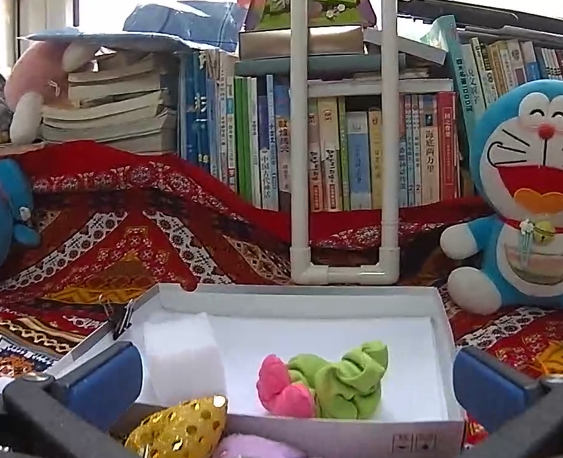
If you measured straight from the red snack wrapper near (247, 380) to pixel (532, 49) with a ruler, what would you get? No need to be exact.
There isn't a red snack wrapper in this view.
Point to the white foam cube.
(182, 349)
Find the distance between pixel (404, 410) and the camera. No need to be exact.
33 centimeters
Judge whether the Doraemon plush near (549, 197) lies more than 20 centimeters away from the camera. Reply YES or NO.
YES
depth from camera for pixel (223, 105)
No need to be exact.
60 centimeters
